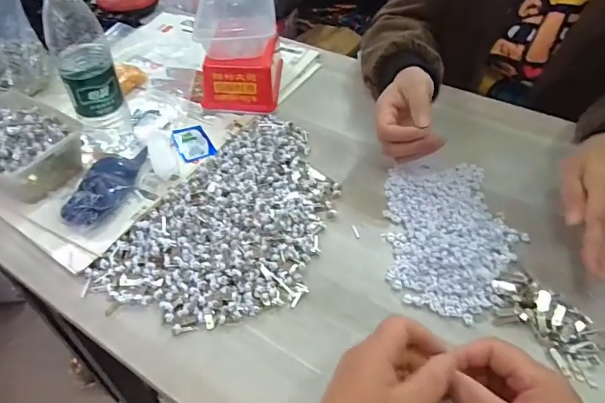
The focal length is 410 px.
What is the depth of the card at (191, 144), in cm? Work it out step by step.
Opposite edges: (176, 149), (209, 137)
Physical size ≈ 4.7 cm
Size in the image = sqrt((209 - 176)^2 + (149 - 137)^2) = 35 px
Distance = focal length * physical size / size in the image = 410 * 4.7 / 35 = 55.1 cm
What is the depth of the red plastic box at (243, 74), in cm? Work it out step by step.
Opposite edges: (202, 73), (281, 73)
Physical size ≈ 12.0 cm
Size in the image = 281 - 202 = 79 px
Distance = focal length * physical size / size in the image = 410 * 12.0 / 79 = 62.3 cm
